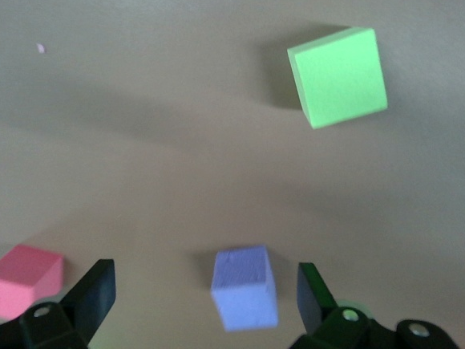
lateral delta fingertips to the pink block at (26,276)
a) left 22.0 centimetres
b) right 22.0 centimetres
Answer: a)
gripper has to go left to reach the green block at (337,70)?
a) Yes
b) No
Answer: b)
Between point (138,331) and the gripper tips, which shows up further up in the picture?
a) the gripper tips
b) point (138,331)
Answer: a)
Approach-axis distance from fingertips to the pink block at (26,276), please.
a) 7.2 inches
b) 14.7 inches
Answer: a)
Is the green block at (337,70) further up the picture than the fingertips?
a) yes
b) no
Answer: a)
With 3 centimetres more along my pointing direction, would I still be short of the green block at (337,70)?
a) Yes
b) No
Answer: a)
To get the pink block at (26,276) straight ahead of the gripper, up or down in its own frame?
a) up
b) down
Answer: b)
